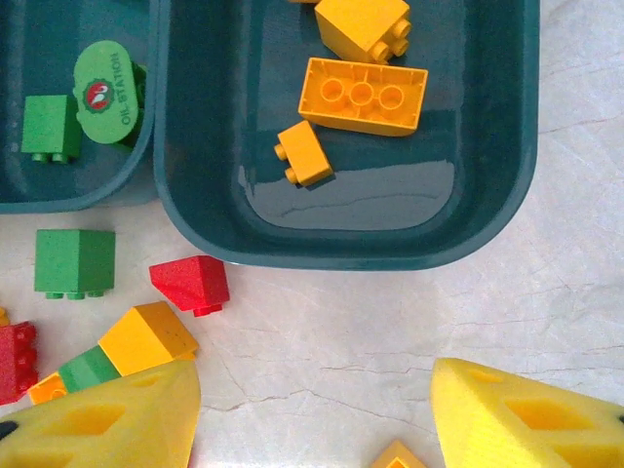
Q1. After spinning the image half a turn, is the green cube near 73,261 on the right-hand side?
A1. Yes.

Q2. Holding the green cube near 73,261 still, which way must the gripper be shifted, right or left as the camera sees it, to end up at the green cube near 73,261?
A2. Left.

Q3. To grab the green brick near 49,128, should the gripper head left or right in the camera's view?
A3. Left.

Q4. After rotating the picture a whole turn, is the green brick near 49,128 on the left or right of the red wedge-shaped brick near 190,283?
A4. Left.

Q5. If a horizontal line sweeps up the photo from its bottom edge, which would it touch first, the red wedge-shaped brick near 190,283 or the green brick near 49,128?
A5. The red wedge-shaped brick.

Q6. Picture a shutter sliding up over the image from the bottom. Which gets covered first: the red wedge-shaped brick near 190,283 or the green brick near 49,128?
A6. The red wedge-shaped brick.

